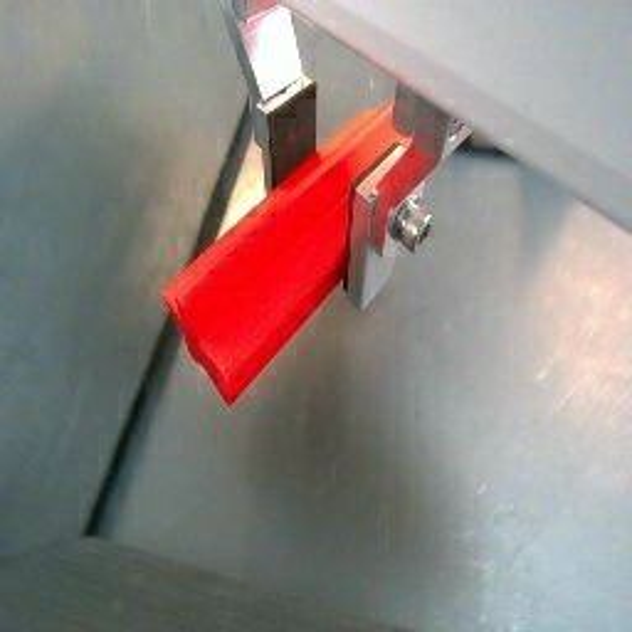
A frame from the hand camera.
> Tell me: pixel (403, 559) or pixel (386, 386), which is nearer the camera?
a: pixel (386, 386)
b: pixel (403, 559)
b
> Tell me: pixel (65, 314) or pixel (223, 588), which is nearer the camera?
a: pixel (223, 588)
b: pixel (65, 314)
a
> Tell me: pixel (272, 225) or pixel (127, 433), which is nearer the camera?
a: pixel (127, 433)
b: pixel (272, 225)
b
